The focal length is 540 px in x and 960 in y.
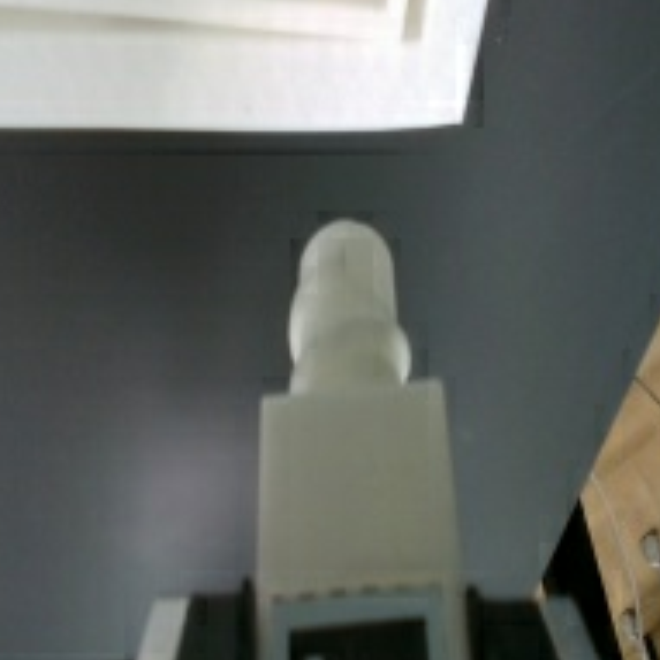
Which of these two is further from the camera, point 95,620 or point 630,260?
point 95,620

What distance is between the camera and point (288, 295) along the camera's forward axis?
26.5 centimetres

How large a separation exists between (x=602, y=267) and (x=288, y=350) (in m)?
0.16

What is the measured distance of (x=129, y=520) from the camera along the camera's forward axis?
0.33 m

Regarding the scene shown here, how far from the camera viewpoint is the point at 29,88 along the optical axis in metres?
0.17

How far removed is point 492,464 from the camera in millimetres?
350

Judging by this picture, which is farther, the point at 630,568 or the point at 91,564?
the point at 630,568

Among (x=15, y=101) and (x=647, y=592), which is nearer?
(x=15, y=101)

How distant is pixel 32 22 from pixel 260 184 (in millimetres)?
94

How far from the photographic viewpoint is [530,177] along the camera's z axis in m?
0.25

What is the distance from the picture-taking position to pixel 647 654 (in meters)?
2.38

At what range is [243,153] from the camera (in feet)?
0.75

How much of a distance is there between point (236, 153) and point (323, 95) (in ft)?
0.18

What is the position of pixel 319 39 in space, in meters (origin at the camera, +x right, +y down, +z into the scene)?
(-0.003, -0.053, 0.179)

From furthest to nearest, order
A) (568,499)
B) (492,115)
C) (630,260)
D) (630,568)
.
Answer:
(630,568), (568,499), (630,260), (492,115)

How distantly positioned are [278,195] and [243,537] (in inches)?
6.40

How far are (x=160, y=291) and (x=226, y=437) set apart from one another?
7.2cm

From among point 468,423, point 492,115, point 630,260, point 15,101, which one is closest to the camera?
point 15,101

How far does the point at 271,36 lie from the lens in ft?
0.58

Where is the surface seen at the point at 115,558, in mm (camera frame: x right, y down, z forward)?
(-137, 82, 348)

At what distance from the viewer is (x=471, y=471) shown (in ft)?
1.15

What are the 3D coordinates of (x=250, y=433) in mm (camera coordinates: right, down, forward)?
(-45, 33, 308)

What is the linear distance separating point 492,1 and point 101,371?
0.672 ft
